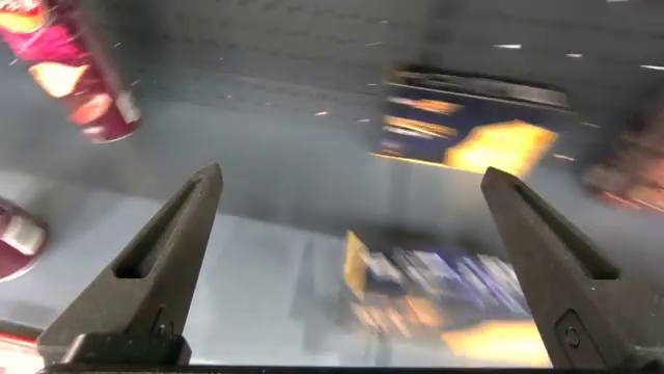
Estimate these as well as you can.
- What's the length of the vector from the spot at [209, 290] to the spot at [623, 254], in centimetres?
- 42.2 cm
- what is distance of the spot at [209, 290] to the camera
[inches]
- 12.4 in
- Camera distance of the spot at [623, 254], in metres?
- 0.352 m
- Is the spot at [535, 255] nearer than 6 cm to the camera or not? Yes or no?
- no
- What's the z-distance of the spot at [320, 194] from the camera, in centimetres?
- 38.3 cm
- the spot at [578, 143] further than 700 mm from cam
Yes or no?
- no
